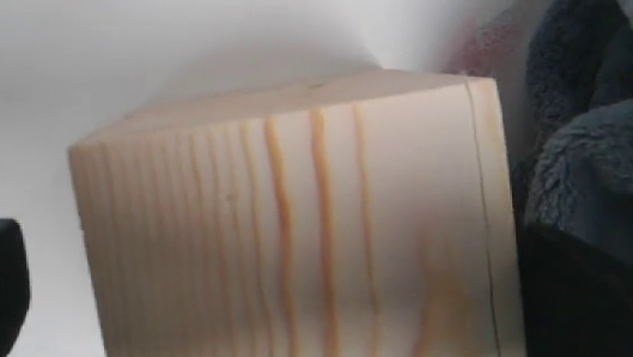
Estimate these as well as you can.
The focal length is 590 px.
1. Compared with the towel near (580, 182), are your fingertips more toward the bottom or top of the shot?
bottom
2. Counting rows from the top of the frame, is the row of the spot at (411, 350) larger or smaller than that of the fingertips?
larger
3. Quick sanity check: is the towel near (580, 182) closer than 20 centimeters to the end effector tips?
yep
